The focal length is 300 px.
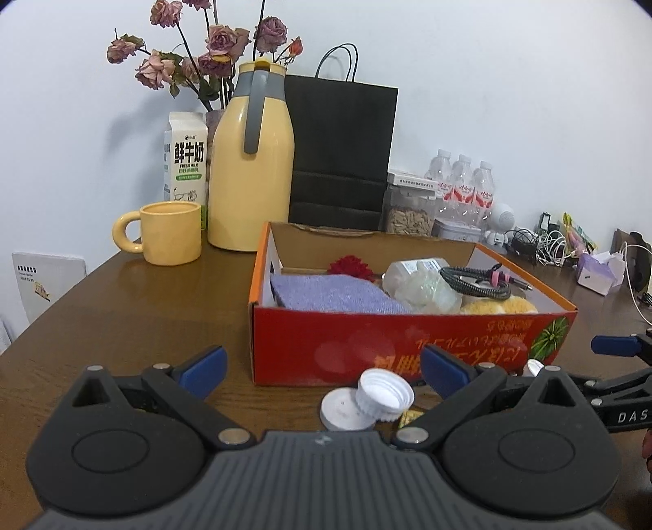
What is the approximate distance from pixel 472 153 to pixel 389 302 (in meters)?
0.630

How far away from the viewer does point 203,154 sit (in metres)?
0.507

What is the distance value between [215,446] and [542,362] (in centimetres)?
33.7

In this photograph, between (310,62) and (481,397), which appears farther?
(310,62)

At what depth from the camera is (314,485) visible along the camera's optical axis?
45 mm

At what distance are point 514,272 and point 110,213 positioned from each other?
0.909 metres

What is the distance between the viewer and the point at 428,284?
26.7 centimetres

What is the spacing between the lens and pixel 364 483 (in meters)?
0.045

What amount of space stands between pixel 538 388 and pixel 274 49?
1.929ft

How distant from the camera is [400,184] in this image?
550mm

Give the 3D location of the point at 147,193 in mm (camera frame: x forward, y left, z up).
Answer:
(663, 447, 202)

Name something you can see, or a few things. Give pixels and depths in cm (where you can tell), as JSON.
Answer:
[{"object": "coiled black cable", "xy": [477, 281]}, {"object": "clear plastic bottle", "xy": [420, 281]}, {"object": "wooden bench", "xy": [135, 294], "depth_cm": 31.1}, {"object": "purple cloth", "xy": [330, 294], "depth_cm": 28.2}, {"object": "red cardboard box", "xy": [408, 343], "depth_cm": 21.1}]

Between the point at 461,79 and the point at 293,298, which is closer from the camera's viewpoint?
the point at 293,298

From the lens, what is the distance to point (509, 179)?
0.712m

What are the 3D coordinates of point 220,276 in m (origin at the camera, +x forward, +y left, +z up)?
(0.386, 0.137, -0.005)

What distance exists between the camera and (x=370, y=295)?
0.896 feet

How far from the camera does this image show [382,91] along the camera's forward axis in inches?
20.31

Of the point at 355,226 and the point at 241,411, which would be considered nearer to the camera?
the point at 241,411
